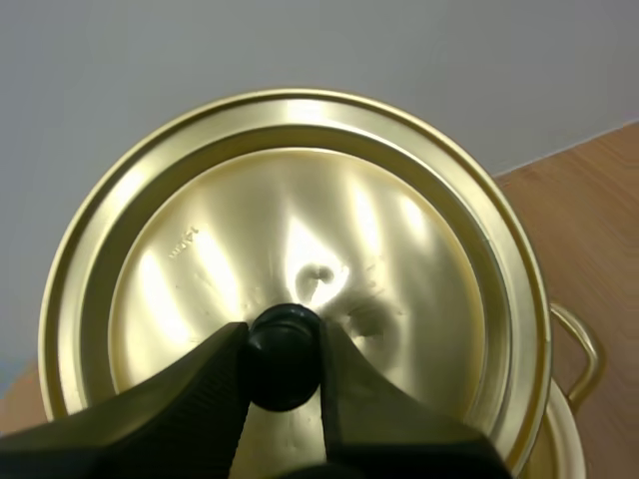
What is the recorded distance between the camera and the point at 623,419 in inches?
9.38

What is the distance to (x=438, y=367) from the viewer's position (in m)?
0.15

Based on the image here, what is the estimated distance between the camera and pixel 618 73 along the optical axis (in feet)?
1.02

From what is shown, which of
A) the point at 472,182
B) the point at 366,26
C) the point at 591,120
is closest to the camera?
the point at 472,182

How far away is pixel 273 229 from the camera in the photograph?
15.6 centimetres

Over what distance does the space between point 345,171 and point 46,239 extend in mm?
248

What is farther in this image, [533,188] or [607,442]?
[533,188]

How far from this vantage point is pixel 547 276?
302 millimetres

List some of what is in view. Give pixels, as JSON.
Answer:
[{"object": "lid", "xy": [301, 230]}]

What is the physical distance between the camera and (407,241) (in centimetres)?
15.4

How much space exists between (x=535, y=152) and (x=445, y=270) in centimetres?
27.1

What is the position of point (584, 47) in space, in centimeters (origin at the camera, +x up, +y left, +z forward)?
(14.2, -19.1, 28.4)

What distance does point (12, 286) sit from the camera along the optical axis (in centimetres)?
30.7

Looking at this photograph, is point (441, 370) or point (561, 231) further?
point (561, 231)

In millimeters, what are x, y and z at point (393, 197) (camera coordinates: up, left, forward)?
(17, -27, 155)

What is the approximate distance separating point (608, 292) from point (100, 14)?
364 mm

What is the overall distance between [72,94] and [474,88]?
0.857 feet

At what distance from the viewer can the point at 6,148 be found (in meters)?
0.22
